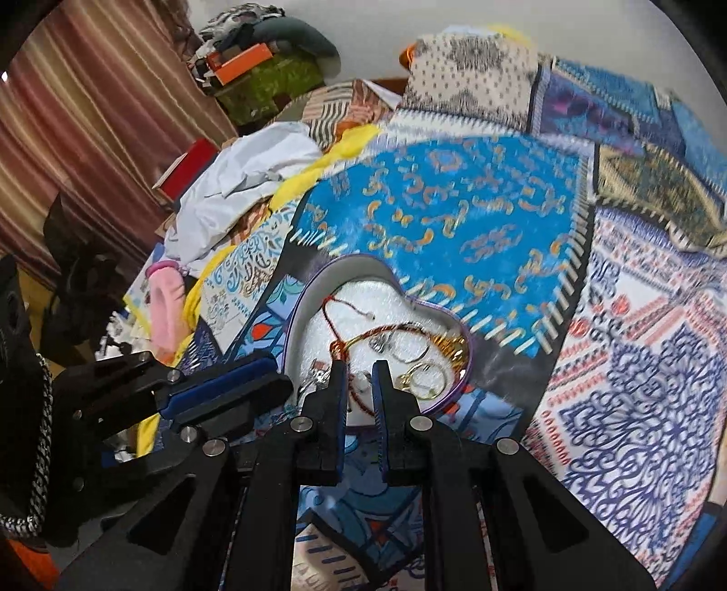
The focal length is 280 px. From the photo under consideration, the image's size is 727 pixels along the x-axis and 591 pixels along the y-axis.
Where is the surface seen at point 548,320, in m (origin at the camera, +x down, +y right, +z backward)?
(0.012, 0.117, -0.140)

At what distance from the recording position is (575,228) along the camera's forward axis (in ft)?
0.490

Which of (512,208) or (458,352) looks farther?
(512,208)

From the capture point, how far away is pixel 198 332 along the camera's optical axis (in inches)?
12.27

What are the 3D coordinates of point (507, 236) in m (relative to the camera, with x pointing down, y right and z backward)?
(-0.044, 0.105, -0.169)

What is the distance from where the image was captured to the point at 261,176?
22.79 inches

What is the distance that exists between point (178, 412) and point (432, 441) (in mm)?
94

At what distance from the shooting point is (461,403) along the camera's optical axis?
5.58 inches

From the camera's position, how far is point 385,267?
0.155m

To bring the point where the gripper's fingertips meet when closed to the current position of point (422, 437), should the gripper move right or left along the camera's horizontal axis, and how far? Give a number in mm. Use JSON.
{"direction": "right", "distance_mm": 19}

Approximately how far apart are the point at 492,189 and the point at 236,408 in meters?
0.224

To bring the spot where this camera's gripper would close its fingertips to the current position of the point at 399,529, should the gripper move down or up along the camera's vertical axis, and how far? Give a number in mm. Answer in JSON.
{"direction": "down", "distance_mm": 84}

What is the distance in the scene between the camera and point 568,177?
19.4 cm

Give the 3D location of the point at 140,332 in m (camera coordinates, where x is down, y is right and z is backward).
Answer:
(0.091, -0.609, -0.628)

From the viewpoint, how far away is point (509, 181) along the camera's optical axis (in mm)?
194

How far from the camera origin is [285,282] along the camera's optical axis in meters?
0.207

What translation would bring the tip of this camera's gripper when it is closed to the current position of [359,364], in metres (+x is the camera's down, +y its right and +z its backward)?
(-0.003, 0.002, -0.016)

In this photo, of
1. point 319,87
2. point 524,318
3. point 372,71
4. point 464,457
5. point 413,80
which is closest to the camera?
point 464,457

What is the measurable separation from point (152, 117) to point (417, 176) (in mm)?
1724

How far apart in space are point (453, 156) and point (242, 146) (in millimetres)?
706

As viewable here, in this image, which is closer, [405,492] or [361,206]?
[405,492]

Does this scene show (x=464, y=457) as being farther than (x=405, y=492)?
No

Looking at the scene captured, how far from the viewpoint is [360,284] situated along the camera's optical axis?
0.166m

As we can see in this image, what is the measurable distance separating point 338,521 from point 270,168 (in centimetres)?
66.4

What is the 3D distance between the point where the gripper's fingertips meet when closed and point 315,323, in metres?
0.047

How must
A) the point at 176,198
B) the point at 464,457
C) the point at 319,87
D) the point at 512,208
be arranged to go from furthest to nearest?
the point at 319,87 > the point at 176,198 > the point at 512,208 > the point at 464,457

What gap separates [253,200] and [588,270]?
590mm
